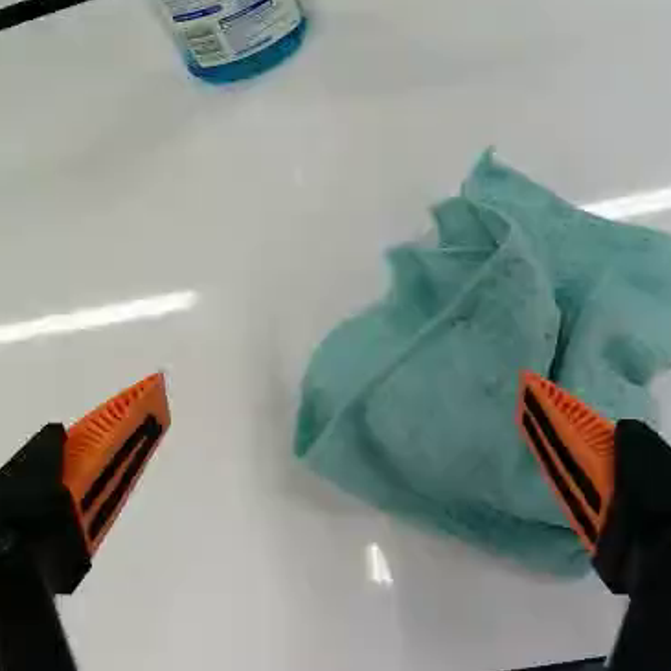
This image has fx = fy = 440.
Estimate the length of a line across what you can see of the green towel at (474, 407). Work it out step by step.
Actual span ≈ 20.1 cm
Edge pixels: (422, 523), (567, 203)
Span in the image = √((567 - 422)² + (523 - 203)²) = 351 px
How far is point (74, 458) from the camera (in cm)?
12.6
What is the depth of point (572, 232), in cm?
25.6
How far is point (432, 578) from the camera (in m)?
0.227
